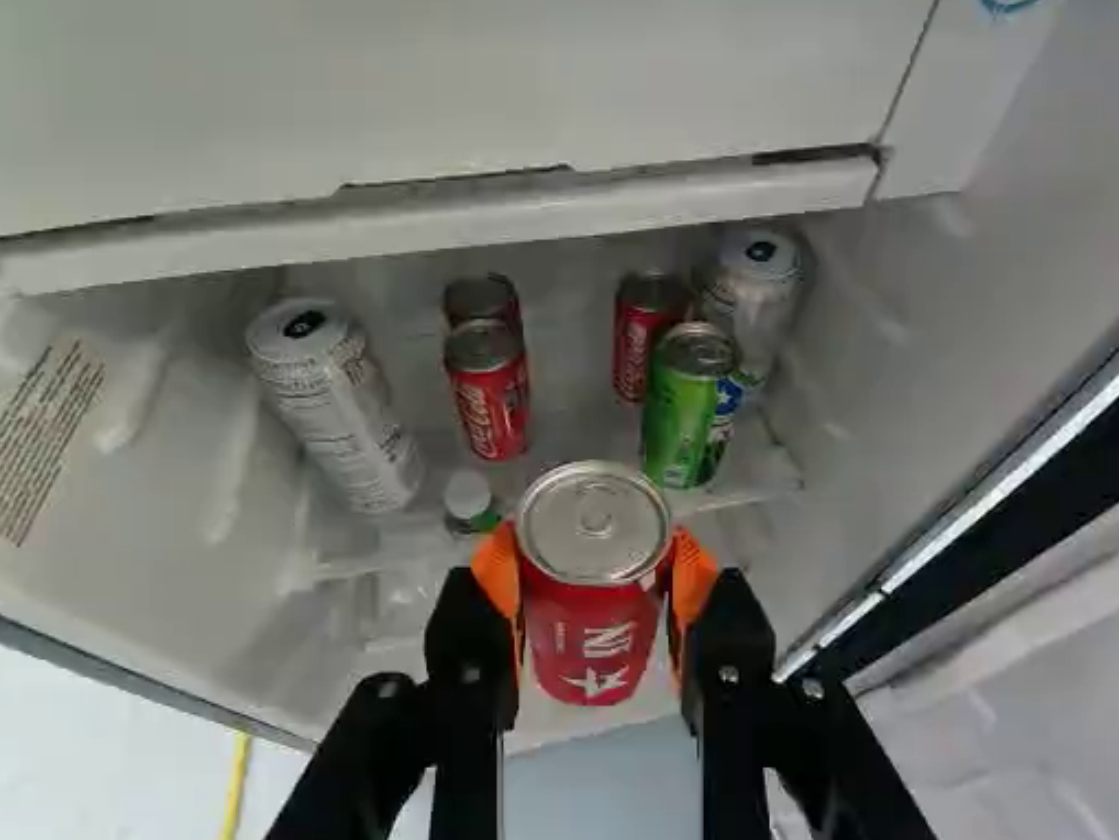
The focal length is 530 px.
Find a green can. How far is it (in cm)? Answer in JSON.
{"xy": [691, 403], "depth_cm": 34.3}
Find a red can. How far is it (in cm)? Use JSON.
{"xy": [484, 359], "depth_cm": 36.2}
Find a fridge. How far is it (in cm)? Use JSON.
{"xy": [994, 498], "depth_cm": 25.2}
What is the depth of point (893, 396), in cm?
30.0
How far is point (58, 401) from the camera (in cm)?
20.7
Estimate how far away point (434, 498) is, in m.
0.43
